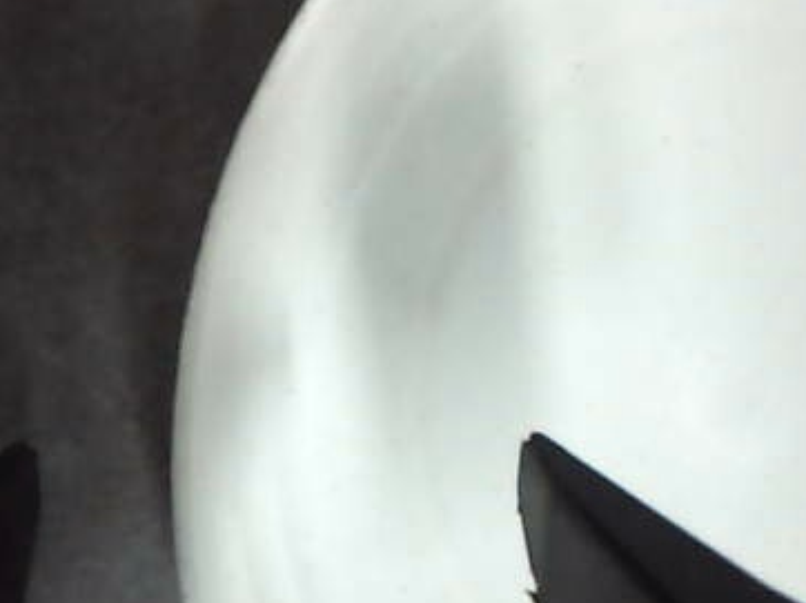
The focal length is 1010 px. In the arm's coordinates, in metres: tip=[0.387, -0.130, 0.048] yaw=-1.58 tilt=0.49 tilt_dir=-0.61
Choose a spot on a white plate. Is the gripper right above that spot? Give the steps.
White plate: at (604, 159)
Going straight down, the gripper lands at: (270, 456)
Error right in the image ≈ 0.057 m
Error up in the image ≈ 0.041 m
Image right, in the arm's axes = (cos(yaw), sin(yaw)) = (cos(-1.58), sin(-1.58)) = (-0.009, -1.000)
Image up, in the arm's axes = (-sin(yaw), cos(yaw)) = (1.000, -0.009)
Move = error right × image right + error up × image up = 0.057 × (-0.009, -1.000) + 0.041 × (1.000, -0.009) = (0.040, -0.057) m
New position = tip + move = (0.387, -0.130) + (0.040, -0.057) = (0.427, -0.187) m
Distance to move = √(0.040² + (-0.057)²) = 0.070 m
Lined up (within 0.02 m)? 0.070 ≥ 0.02, so no
